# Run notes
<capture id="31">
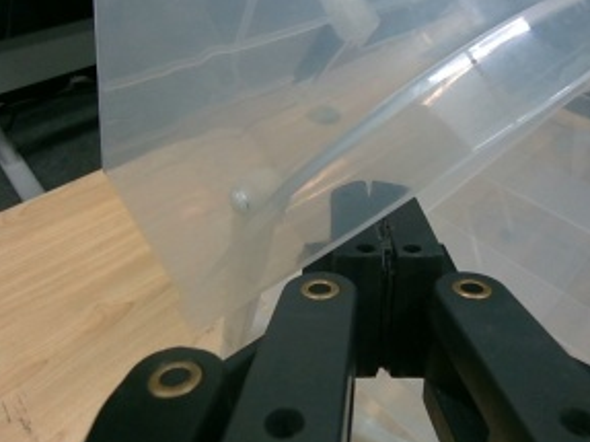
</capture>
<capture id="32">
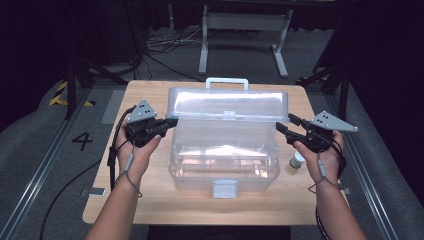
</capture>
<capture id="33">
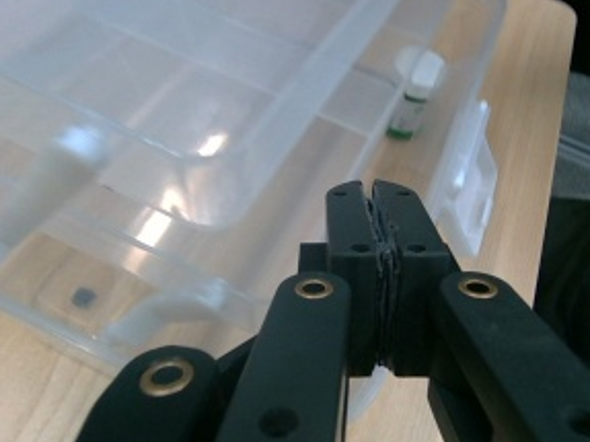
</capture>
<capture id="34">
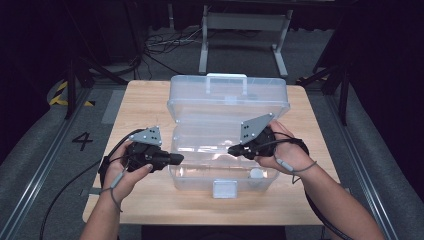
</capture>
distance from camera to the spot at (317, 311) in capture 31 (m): 0.073
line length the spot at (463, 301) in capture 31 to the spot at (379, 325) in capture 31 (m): 0.022
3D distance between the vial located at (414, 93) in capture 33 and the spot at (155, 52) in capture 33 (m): 0.203
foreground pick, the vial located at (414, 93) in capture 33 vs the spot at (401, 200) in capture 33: spot at (401, 200) in capture 33
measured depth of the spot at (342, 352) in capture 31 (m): 0.063
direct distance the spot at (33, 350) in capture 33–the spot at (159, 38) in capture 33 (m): 0.249
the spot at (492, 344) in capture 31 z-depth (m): 0.062
